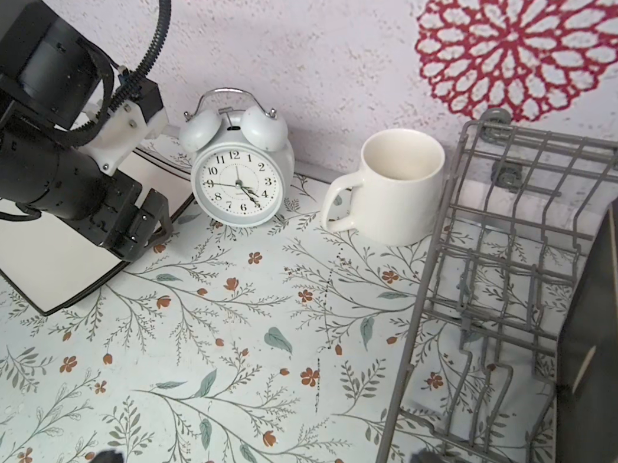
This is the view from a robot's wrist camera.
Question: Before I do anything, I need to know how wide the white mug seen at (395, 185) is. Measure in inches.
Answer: Around 3.6 inches.

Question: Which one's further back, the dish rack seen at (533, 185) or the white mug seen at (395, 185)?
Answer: The dish rack.

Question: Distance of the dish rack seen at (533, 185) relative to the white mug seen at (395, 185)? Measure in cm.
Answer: Around 17.8 centimeters.

